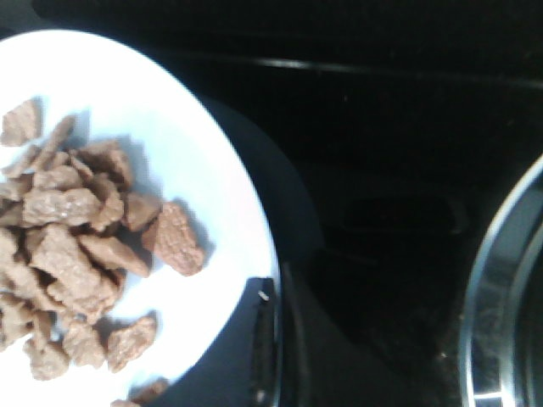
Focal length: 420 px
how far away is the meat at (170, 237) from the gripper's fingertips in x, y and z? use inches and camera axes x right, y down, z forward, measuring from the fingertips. (-1.4, -0.7, 0.9)
